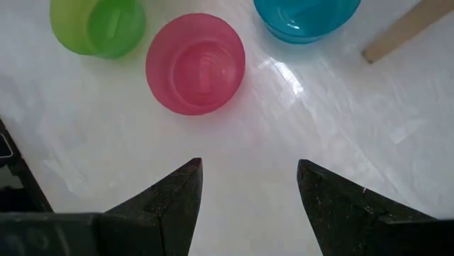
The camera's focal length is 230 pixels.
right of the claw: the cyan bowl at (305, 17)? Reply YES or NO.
YES
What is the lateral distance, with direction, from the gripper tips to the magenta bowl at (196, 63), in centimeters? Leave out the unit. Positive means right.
-6.0
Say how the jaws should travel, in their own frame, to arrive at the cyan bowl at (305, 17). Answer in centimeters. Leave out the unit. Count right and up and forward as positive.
[+8.6, +8.8, +23.4]
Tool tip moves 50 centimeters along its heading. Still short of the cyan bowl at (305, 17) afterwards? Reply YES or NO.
NO
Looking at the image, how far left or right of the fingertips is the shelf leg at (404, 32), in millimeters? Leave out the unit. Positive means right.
+155
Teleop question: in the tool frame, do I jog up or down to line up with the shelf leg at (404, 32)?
up
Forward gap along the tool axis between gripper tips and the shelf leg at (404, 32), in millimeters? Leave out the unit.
140
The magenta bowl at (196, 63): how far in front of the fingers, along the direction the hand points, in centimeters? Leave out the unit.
23.5
